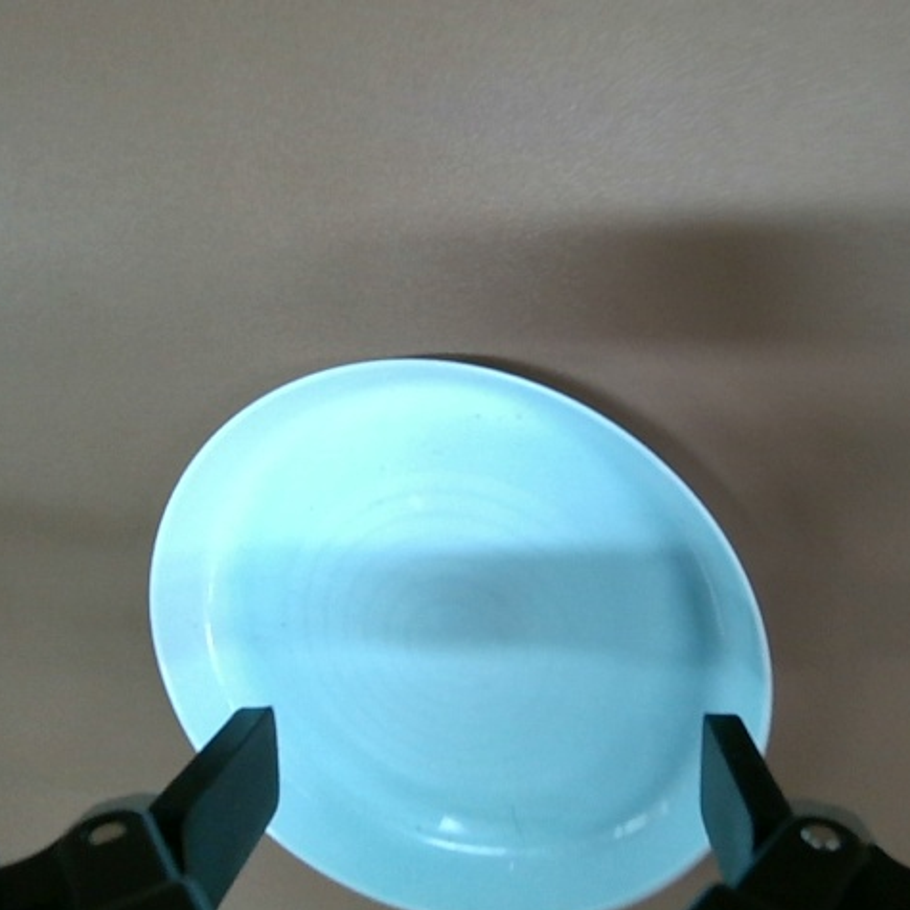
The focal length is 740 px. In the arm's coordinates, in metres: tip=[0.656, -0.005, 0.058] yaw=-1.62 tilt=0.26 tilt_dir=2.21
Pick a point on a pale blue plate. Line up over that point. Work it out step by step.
Pale blue plate: pixel (487, 614)
Where the gripper would land: (547, 609)
Error right in the image: about -0.019 m
Error up in the image: about -0.004 m
Image right, in the arm's axes = (cos(yaw), sin(yaw)) = (cos(-1.62), sin(-1.62)) = (-0.049, -0.999)
Image up, in the arm's axes = (-sin(yaw), cos(yaw)) = (0.999, -0.049)
Move = error right * image right + error up * image up = -0.019 * (-0.049, -0.999) + (-0.004) * (0.999, -0.049) = (-0.003, 0.019) m
Goal = tip + move = (0.656, -0.005) + (-0.003, 0.019) = (0.653, 0.014) m
Length of the move = sqrt((-0.003)^2 + 0.019^2) = 0.019 m
Lined up already (within 0.02 m)? 0.019 < 0.02, so yes
